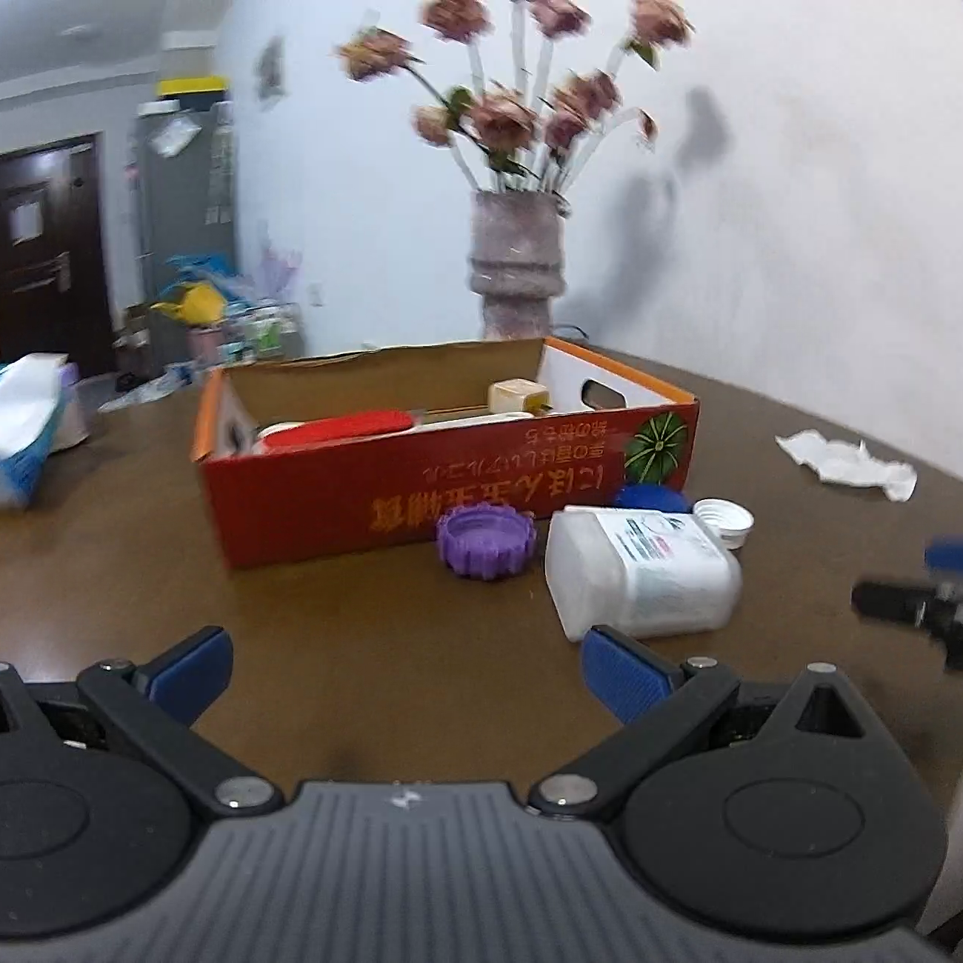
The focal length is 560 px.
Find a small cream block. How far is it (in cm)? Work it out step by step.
Position in the image: (515, 394)
Endpoints: (487, 395), (549, 397)
Apparent span = √((549 - 487)² + (397 - 395)²) = 62 px
Actual span ≈ 5.9 cm
Depth = focal length × actual span / apparent span = 560 × 5.9 / 62 = 53.3 cm
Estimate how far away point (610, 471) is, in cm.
34.8
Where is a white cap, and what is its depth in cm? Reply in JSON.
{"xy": [724, 518], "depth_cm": 31.0}
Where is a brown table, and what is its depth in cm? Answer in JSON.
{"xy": [114, 592], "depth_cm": 28.4}
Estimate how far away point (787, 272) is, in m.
0.542
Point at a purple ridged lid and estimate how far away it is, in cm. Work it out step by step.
Position in the image: (485, 538)
Endpoints: (435, 541), (535, 541)
Apparent span = 535 - 435 = 100 px
Actual span ≈ 5.4 cm
Depth = focal length × actual span / apparent span = 560 × 5.4 / 100 = 30.2 cm
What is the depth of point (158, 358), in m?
2.894
